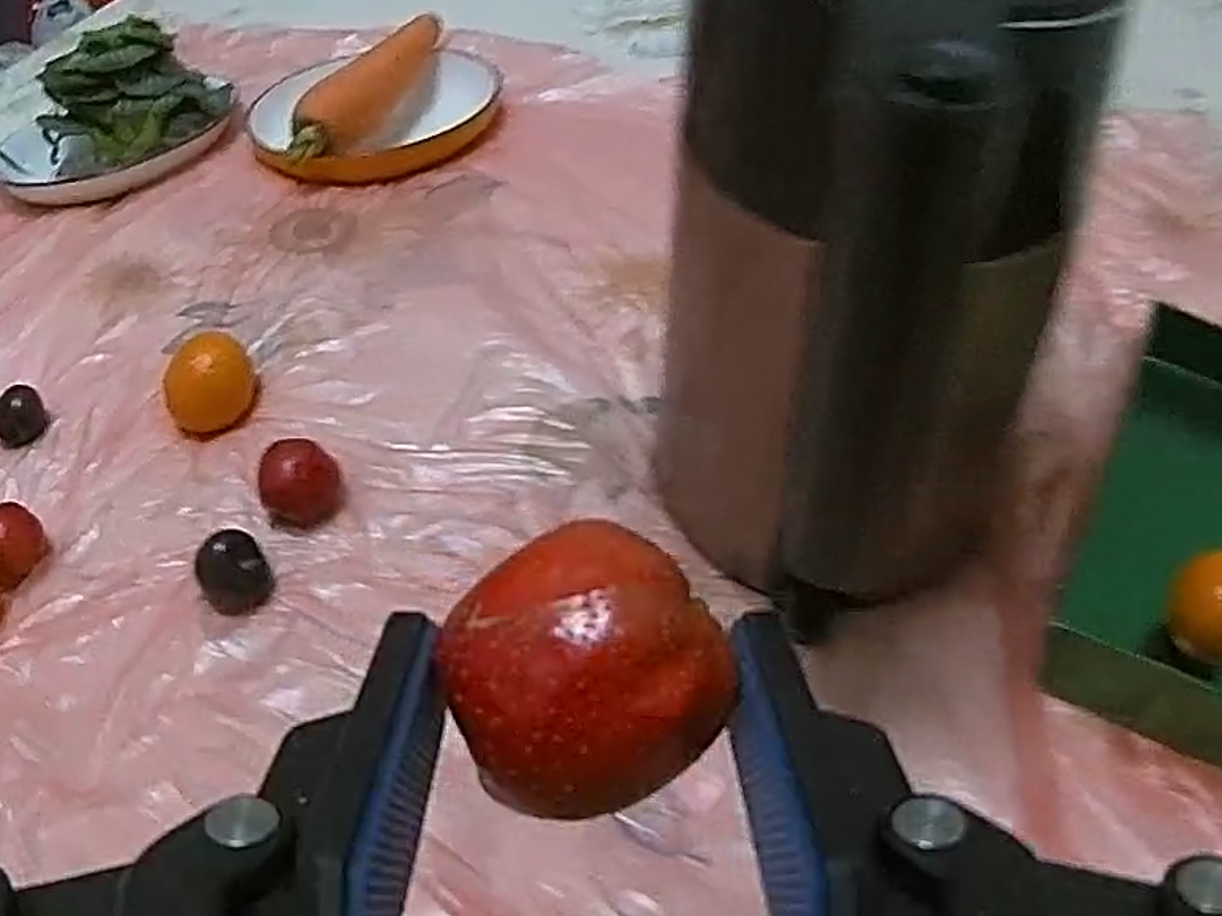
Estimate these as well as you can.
(1) Would sliding the kettle at column 902, row 37 a little leftward in the image bring it nearer to the red fruit at column 587, row 677?
Solution: yes
(2) Want the carrot at column 350, row 100 closer to the image centre? Push it from which side, right or left?
Solution: left
(3) If you were aiming the camera, would you swing it left or right to put the kettle at column 902, row 37 dead centre?
Solution: right
(4) Picture a shutter sliding down over the image from the top. Which gets covered first: the red fruit at column 587, row 677 or the carrot at column 350, row 100?
Solution: the carrot
(5) If this photo were mirrored left-to-right, would the red fruit at column 587, row 677 appear on the left or right of the carrot at column 350, row 100?
Solution: left
